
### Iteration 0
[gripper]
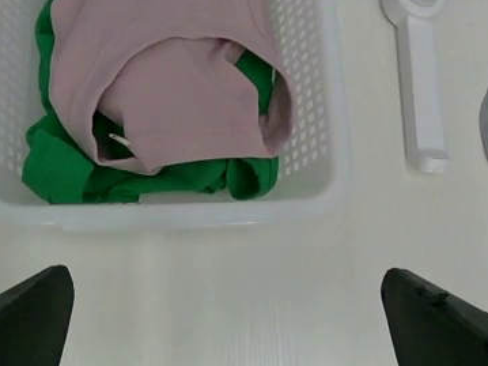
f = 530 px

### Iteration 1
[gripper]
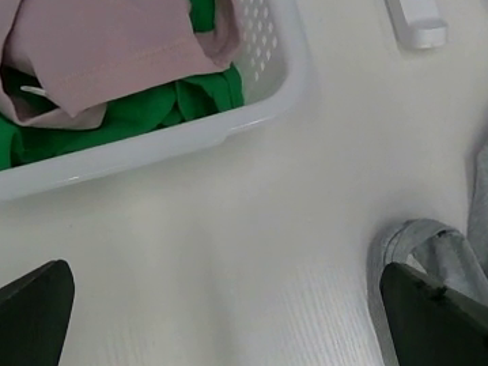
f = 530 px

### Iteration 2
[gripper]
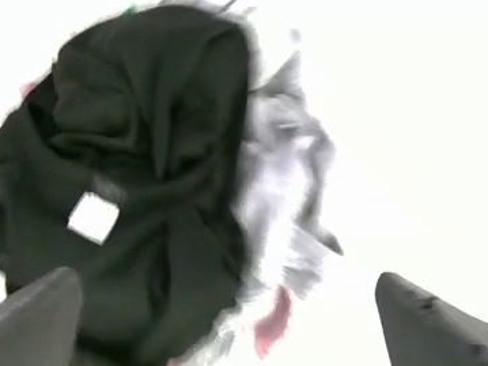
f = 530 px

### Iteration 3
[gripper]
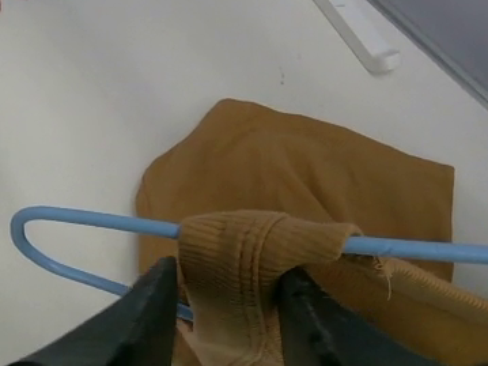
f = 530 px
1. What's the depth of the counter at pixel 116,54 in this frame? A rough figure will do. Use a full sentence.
The distance from the camera to the counter at pixel 116,54 comes out to 21 in.
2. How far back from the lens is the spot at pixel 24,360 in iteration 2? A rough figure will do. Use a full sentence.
The distance between the lens and the spot at pixel 24,360 in iteration 2 is 4 in.
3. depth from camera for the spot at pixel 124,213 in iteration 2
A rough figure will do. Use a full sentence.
Measured from the camera, the spot at pixel 124,213 in iteration 2 is 11 in away.
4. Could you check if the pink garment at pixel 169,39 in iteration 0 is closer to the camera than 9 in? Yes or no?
No.
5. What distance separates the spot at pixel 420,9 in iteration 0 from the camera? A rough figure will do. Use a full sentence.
The image puts the spot at pixel 420,9 in iteration 0 at a depth of 21 in.
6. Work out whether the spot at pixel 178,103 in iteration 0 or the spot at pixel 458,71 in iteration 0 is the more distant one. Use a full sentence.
Looking at the spot at pixel 178,103 in iteration 0 and the spot at pixel 458,71 in iteration 0, the one further back is the spot at pixel 458,71 in iteration 0.
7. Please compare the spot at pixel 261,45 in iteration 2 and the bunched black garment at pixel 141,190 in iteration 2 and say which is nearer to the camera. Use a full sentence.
Measured from the camera, the closer of the spot at pixel 261,45 in iteration 2 and the bunched black garment at pixel 141,190 in iteration 2 is the bunched black garment at pixel 141,190 in iteration 2.
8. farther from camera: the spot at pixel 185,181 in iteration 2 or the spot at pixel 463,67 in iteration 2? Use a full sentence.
Ranking the spot at pixel 185,181 in iteration 2 and the spot at pixel 463,67 in iteration 2 by depth, the farther comes out as the spot at pixel 463,67 in iteration 2.
